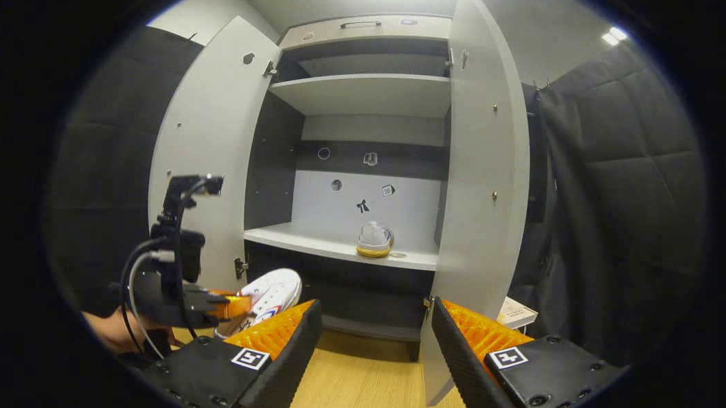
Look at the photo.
**From the camera, how far is point x=520, y=68? I need it in centimeters.**
79.9

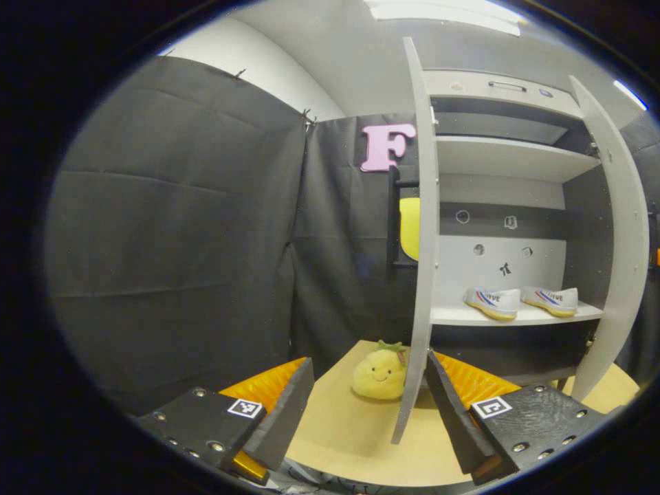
**From the camera, how far is point x=358, y=83? I need it in centimeters.**
227.0

